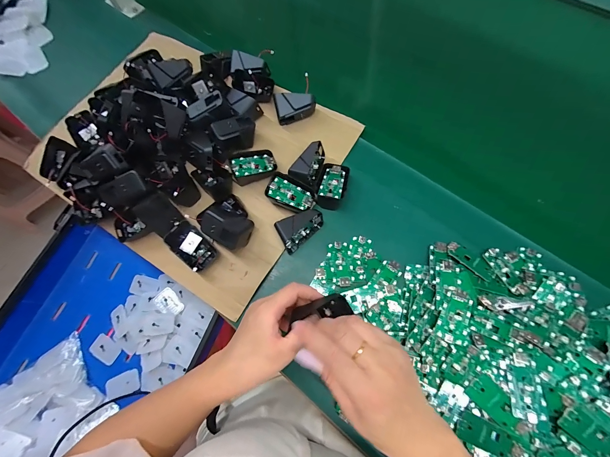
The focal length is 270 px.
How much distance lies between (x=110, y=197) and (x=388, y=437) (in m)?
0.435

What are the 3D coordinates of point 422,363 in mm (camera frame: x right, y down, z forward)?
(138, 159, 320)

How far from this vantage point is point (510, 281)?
349 millimetres

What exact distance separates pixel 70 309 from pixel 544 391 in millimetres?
927

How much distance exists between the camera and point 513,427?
292 mm

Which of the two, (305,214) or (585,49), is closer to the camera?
(305,214)

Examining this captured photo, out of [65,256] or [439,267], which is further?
[65,256]

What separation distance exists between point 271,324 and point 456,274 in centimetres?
24.8

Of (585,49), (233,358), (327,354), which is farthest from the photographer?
(585,49)

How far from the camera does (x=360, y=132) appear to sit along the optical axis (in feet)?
1.473

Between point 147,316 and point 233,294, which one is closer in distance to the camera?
point 233,294

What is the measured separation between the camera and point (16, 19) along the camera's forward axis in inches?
25.19

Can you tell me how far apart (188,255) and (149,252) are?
8.0 centimetres

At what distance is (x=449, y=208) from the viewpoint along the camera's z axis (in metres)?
0.389

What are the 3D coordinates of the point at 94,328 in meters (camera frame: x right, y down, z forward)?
(-0.495, 0.236, 0.639)

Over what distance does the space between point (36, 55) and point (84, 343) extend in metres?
0.645

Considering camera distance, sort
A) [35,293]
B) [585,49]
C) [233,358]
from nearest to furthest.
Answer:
[233,358]
[585,49]
[35,293]

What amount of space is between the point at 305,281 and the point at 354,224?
11.0 centimetres

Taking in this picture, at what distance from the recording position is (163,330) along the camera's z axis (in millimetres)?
607

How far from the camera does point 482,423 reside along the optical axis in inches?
11.84

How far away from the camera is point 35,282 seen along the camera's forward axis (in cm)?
63.3

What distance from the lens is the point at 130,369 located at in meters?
0.620

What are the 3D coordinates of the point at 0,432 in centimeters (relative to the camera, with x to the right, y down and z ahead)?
(-61.9, 41.4, 55.1)
